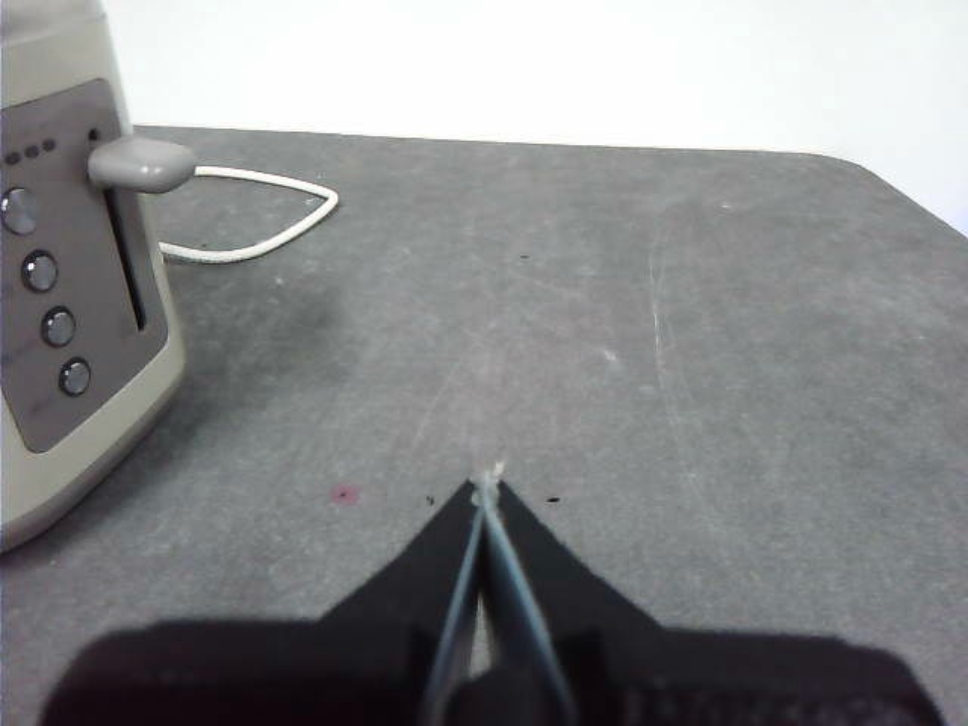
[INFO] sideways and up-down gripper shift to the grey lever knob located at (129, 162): Left by 0.123m, up by 0.051m.
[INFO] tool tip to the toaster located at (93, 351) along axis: 0.118m.
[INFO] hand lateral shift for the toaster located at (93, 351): Left by 0.146m.
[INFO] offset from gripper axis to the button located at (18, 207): Left by 0.145m, up by 0.041m.
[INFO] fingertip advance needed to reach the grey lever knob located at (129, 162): 0.124m.
